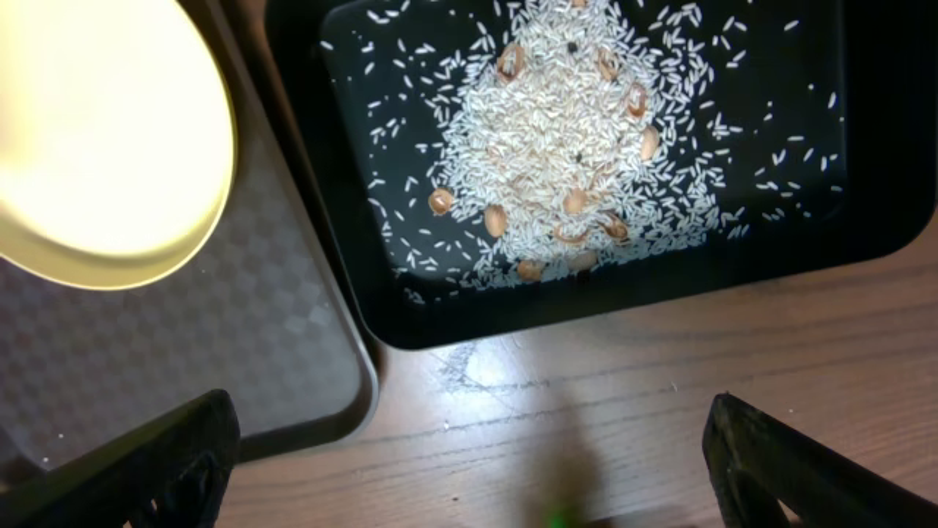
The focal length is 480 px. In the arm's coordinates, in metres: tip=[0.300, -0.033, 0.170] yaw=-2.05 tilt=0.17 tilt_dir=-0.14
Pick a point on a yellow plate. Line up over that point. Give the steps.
Yellow plate: at (119, 123)
Where the gripper would land: (484, 239)
Error right in the image ≈ -0.205 m
Error up in the image ≈ 0.063 m
Image right, in the arm's axes = (cos(yaw), sin(yaw)) = (cos(-2.05), sin(-2.05)) = (-0.461, -0.887)
Image up, in the arm's axes = (-sin(yaw), cos(yaw)) = (0.887, -0.461)
Move = error right × image right + error up × image up = -0.205 × (-0.461, -0.887) + 0.063 × (0.887, -0.461) = (0.150, 0.153) m
Target = tip + move = (0.300, -0.033) + (0.150, 0.153) = (0.450, 0.120) m
Distance to move = √(0.150² + 0.153²) = 0.214 m
Lined up before moving (within 0.02 m)? 0.214 ≥ 0.02, so no
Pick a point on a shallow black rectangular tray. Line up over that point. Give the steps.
Shallow black rectangular tray: at (877, 68)
Where the gripper would land: (484, 239)
Error right in the image ≈ 0.179 m
Error up in the image ≈ 0.086 m
Image right, in the arm's axes = (cos(yaw), sin(yaw)) = (cos(-2.05), sin(-2.05)) = (-0.461, -0.887)
Image up, in the arm's axes = (-sin(yaw), cos(yaw)) = (0.887, -0.461)
Move = error right × image right + error up × image up = 0.179 × (-0.461, -0.887) + 0.086 × (0.887, -0.461) = (-0.006, -0.198) m
Target = tip + move = (0.300, -0.033) + (-0.006, -0.198) = (0.294, -0.231) m
Distance to move = √((-0.006)² + (-0.198)²) = 0.198 m
Lined up before moving (within 0.02 m)? 0.198 ≥ 0.02, so no
